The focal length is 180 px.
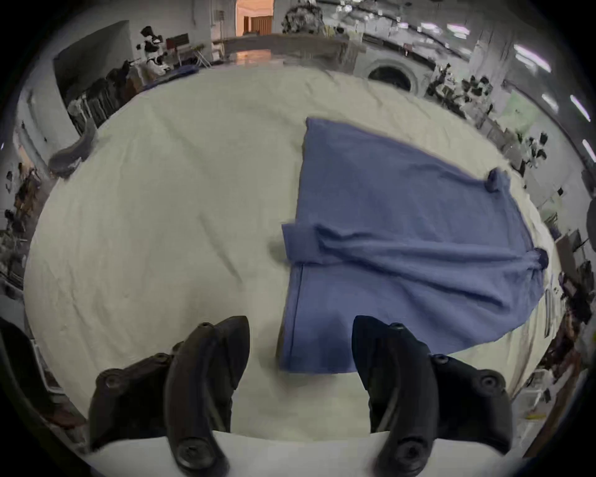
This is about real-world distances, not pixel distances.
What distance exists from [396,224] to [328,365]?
0.153 m

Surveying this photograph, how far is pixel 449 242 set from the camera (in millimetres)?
173

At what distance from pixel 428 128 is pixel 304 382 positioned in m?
0.556

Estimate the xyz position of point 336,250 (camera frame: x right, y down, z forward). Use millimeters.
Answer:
(33, 10, 152)

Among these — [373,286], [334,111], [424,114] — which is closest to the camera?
[373,286]

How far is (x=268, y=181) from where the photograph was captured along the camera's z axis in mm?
177

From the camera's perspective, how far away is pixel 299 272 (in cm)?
14.4

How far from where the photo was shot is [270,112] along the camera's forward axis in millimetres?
244

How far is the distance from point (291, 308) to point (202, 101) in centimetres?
41.8

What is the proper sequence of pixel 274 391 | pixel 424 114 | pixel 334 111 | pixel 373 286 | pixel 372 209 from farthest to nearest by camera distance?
pixel 424 114 > pixel 334 111 > pixel 372 209 > pixel 373 286 > pixel 274 391

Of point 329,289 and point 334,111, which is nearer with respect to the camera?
point 329,289

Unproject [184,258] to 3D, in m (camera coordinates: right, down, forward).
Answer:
(-0.102, 0.018, 0.137)

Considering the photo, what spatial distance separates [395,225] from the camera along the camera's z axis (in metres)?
0.172

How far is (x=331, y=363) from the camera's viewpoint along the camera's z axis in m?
0.115

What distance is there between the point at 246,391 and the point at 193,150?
0.275m

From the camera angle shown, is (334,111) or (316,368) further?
(334,111)

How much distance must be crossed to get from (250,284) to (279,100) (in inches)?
13.23

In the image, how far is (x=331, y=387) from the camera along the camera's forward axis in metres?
0.109

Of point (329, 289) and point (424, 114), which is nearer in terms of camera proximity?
point (329, 289)

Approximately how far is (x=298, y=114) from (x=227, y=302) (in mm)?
292

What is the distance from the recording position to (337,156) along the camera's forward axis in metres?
0.201

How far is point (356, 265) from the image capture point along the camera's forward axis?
15.5cm

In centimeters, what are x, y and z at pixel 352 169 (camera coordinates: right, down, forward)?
(6.5, -8.3, 19.5)
